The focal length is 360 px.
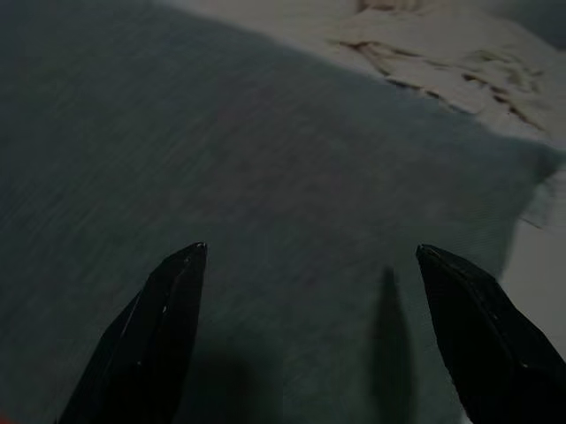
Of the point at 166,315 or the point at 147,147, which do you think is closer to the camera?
the point at 166,315

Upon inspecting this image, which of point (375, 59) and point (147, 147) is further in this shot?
point (375, 59)

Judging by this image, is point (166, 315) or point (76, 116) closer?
point (166, 315)

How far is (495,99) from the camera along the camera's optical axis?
67.5 centimetres

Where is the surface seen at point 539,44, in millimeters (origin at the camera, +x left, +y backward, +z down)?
(-639, -874, -402)

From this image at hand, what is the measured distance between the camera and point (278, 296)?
5.00 inches

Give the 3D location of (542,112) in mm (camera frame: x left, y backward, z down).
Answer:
(-497, -669, -178)

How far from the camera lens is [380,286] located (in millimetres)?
135

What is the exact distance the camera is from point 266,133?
164 millimetres

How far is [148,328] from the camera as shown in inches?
2.80

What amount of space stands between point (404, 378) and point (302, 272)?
51mm

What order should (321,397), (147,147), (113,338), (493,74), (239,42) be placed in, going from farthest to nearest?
(493,74), (239,42), (147,147), (321,397), (113,338)

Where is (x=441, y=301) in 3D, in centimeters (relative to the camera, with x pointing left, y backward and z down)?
(-4.3, -9.6, 2.6)

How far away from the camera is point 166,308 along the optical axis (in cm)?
7.6

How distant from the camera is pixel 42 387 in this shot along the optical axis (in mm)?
106

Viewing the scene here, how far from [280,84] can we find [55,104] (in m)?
0.107

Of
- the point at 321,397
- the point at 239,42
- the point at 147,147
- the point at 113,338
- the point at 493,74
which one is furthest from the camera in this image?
the point at 493,74

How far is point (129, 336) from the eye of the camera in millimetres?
69

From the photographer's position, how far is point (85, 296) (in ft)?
0.386

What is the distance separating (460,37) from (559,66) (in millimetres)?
247

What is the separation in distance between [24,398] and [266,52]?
0.603ft

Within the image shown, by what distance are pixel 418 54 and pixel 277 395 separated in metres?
0.796

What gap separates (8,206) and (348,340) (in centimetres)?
13.4
